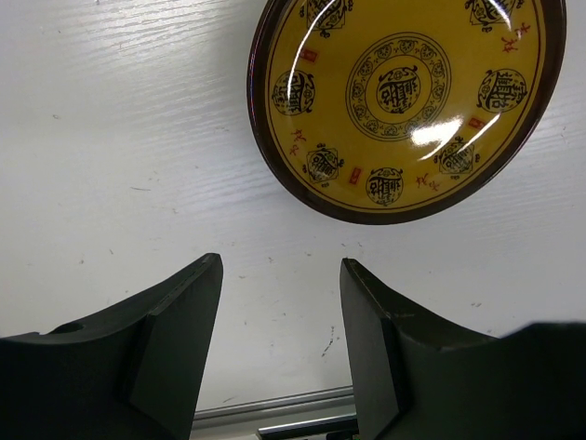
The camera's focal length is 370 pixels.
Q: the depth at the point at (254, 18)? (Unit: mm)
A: About 174 millimetres from the camera.
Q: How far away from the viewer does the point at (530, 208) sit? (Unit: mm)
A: About 244 millimetres from the camera.
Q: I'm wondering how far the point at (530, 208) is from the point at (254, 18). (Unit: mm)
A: Estimated: 211 millimetres.
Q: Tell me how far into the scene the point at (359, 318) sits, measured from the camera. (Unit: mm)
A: Around 104 millimetres.
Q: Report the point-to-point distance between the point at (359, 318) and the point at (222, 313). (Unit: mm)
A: Roughly 199 millimetres.
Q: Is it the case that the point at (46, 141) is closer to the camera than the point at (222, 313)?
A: yes
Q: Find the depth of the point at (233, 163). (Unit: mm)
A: 215 millimetres or so.
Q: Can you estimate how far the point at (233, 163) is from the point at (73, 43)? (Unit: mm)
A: Roughly 97 millimetres.
